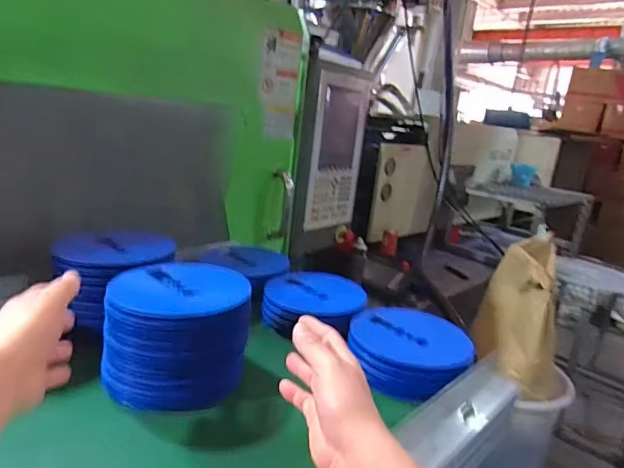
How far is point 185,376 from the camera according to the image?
1.712 ft

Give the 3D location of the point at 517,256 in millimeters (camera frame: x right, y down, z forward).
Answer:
(705, 78, 1573)

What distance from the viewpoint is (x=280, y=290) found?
810mm

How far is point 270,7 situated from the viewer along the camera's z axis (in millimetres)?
1078

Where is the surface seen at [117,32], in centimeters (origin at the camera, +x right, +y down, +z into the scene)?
(-36.7, -37.9, 86.2)

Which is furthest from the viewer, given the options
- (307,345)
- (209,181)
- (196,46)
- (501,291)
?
(501,291)

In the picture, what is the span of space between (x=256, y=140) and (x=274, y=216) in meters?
0.225

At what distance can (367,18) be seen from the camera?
84.85 inches

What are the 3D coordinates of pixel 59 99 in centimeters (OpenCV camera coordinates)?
(-45.1, -24.1, 81.8)

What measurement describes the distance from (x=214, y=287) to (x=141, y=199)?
16.59 inches

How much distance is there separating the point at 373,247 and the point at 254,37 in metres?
1.206

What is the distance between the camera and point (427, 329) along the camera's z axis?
0.678 meters

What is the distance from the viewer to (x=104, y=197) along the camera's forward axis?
0.877 meters

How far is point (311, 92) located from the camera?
1.270 meters

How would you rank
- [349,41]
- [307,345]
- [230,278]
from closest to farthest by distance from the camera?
[307,345]
[230,278]
[349,41]

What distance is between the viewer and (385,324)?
0.702 m

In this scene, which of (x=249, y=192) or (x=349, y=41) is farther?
(x=349, y=41)

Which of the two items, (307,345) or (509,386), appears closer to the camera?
(307,345)

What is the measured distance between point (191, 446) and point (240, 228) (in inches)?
29.81

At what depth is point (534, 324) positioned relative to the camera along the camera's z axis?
4.787 ft

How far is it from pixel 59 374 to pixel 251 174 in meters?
0.806

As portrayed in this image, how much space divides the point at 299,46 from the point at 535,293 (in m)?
1.056

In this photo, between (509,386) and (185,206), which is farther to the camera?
(185,206)
